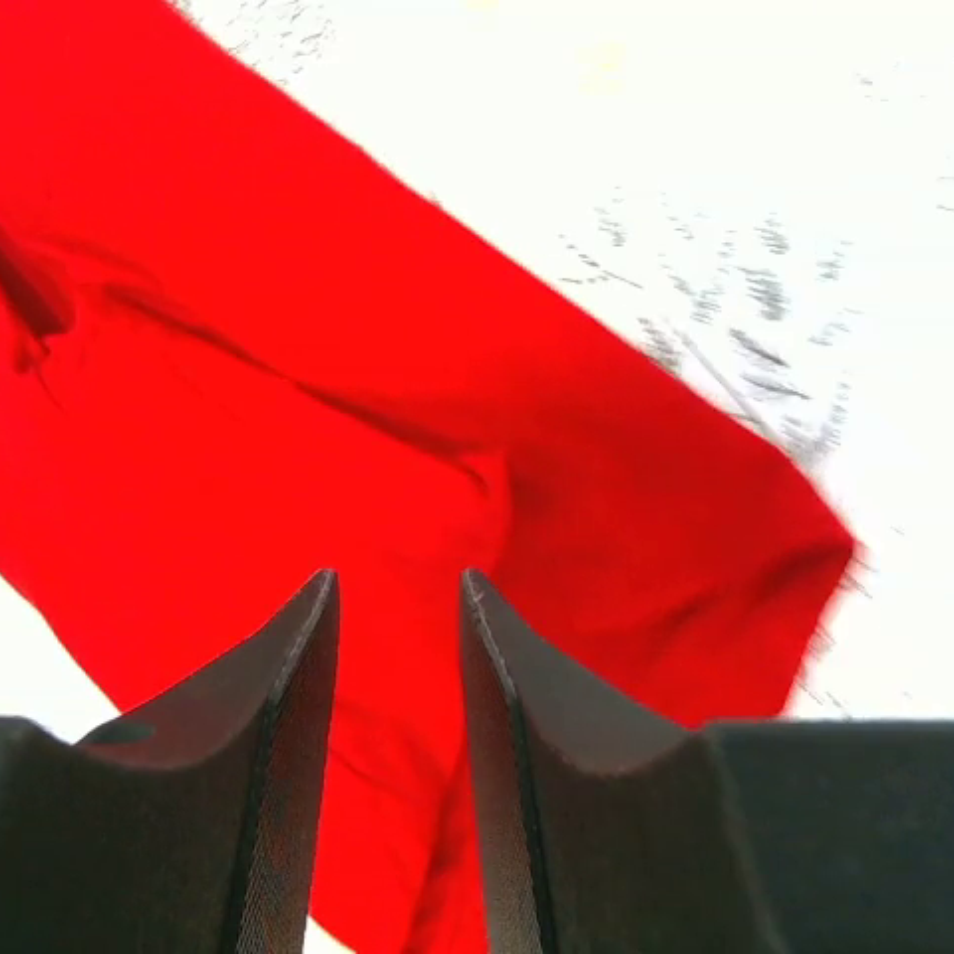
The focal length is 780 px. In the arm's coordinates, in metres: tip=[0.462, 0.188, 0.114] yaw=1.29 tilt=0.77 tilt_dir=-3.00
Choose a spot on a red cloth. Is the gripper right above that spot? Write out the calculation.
Red cloth: at (189, 366)
Going straight down, the gripper lands at: (521, 492)
Error right in the picture: about -0.116 m
Error up in the picture: about 0.036 m
Picture right, in the arm's axes = (cos(yaw), sin(yaw)) = (cos(1.29), sin(1.29)) = (0.277, 0.961)
Picture up, in the arm's axes = (-sin(yaw), cos(yaw)) = (-0.961, 0.277)
Move = error right * picture right + error up * picture up = -0.116 * (0.277, 0.961) + 0.036 * (-0.961, 0.277) = (-0.067, -0.102) m
New position = tip + move = (0.462, 0.188) + (-0.067, -0.102) = (0.395, 0.086) m
Distance to move = sqrt((-0.067)^2 + (-0.102)^2) = 0.122 m
Lined up (within 0.02 m)? 0.122 >= 0.02, so no
